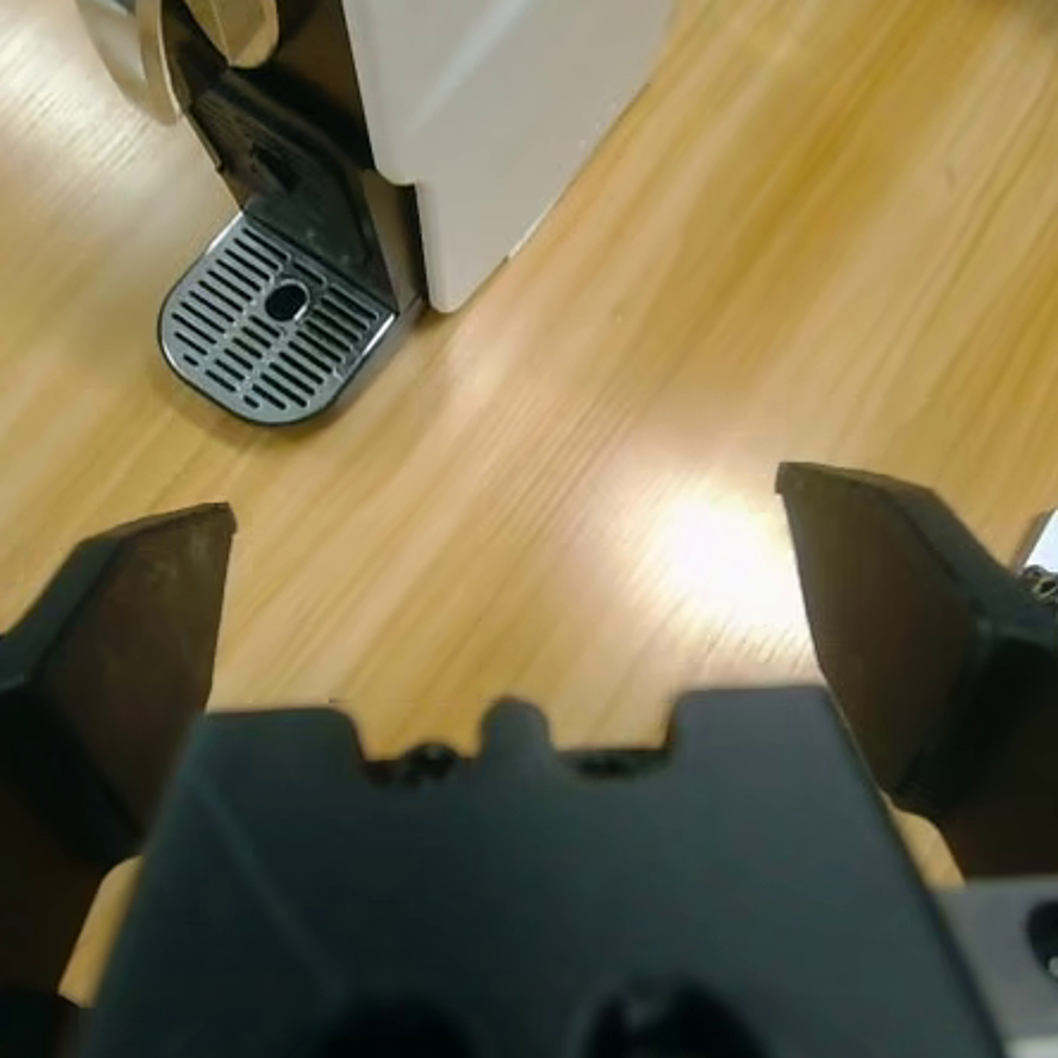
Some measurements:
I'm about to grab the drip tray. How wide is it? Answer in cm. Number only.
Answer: 8.4
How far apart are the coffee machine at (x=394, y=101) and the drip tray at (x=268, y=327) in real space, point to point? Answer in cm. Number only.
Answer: 13.1
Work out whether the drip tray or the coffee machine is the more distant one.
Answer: drip tray
